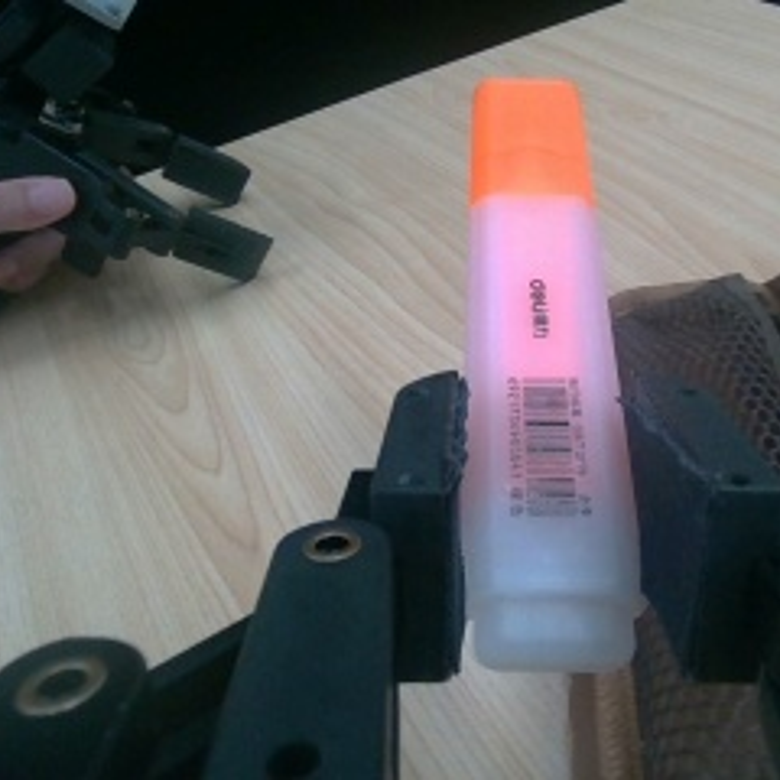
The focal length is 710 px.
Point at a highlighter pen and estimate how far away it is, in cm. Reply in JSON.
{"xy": [547, 502], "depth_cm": 9.3}
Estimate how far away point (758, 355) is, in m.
0.186
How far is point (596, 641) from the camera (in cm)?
8.9
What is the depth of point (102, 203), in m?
0.277
